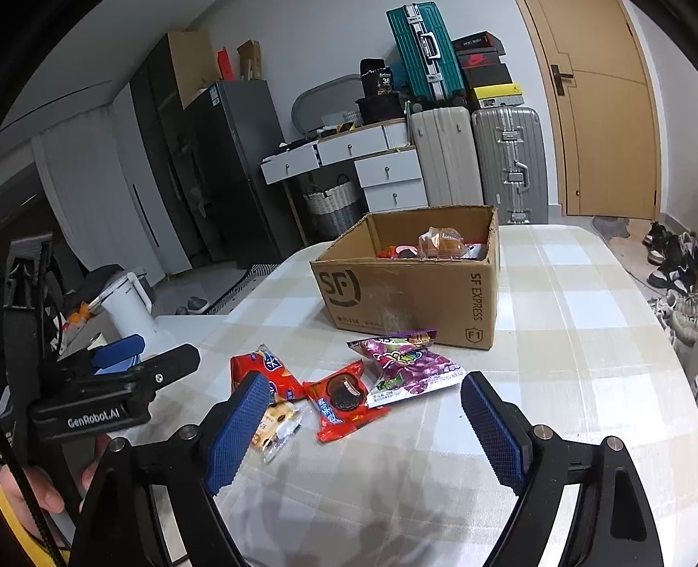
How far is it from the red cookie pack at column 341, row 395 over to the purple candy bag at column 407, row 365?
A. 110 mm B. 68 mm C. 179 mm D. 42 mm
B. 68 mm
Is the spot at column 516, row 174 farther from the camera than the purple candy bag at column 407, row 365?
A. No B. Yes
B. Yes
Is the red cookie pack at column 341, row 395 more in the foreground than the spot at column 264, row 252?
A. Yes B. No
A. Yes
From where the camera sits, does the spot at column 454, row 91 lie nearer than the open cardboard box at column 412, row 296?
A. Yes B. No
B. No
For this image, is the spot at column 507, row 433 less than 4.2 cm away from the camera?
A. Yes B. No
B. No
